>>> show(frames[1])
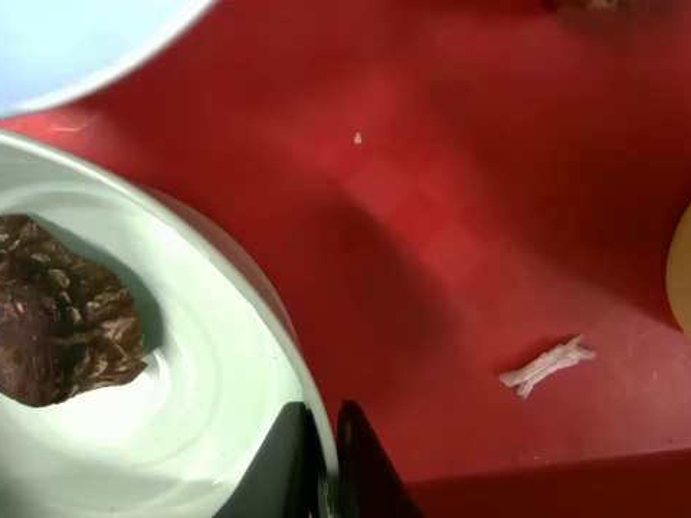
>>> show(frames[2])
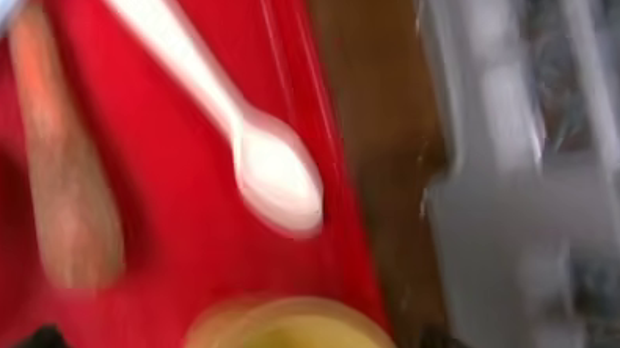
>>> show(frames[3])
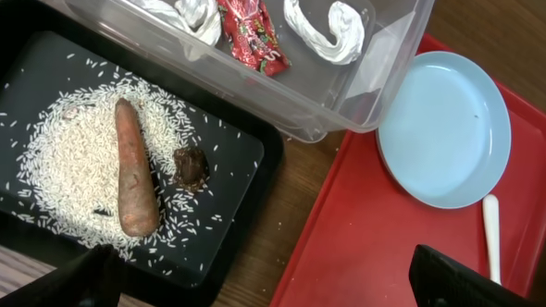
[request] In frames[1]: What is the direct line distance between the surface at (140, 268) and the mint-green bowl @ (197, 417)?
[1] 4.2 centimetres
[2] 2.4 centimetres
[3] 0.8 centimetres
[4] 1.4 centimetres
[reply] 1
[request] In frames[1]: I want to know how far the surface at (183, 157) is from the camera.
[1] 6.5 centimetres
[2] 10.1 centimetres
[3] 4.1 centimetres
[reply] 2
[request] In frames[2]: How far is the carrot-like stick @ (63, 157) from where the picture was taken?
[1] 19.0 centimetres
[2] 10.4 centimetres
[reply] 1
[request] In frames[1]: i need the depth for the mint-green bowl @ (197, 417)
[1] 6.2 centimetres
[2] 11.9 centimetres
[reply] 2
